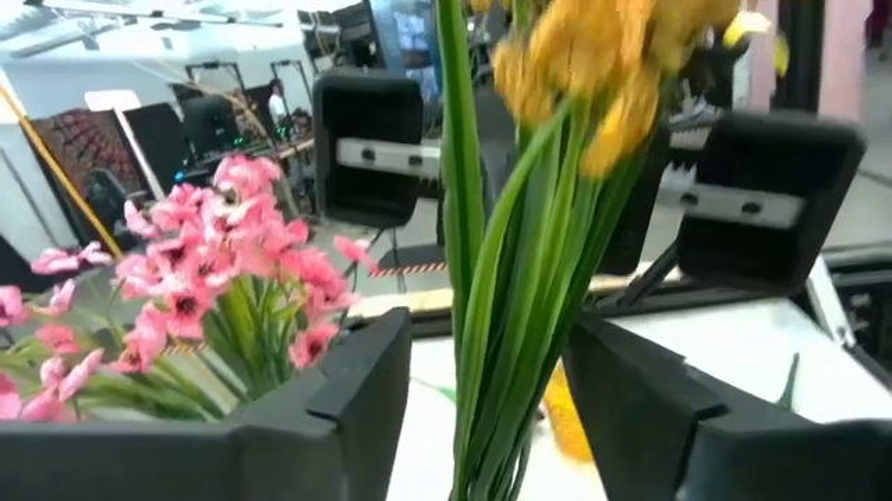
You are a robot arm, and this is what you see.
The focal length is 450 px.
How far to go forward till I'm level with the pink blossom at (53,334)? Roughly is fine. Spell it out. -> Twelve centimetres.
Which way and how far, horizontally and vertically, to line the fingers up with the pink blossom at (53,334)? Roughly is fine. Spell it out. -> Twenty-three centimetres to the left, seven centimetres down.
